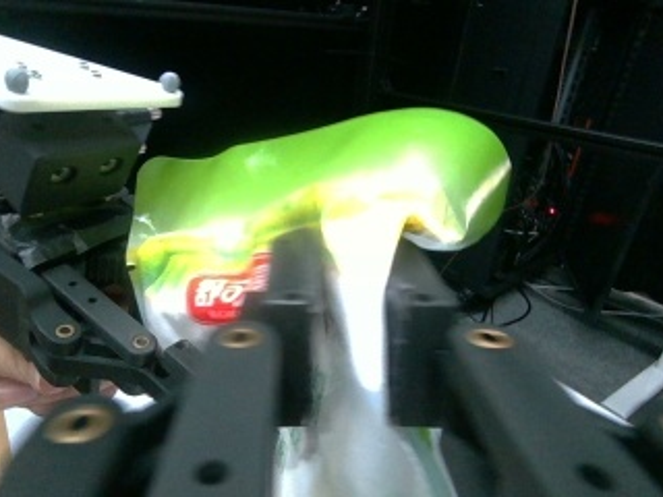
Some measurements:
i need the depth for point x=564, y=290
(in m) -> About 2.140 m
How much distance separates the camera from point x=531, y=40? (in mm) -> About 1517 mm
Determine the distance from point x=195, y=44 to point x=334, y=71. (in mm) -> About 491 mm
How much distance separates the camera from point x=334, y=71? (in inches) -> About 59.5 in
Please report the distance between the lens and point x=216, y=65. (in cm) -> About 126.2 cm
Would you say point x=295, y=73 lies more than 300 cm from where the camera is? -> No
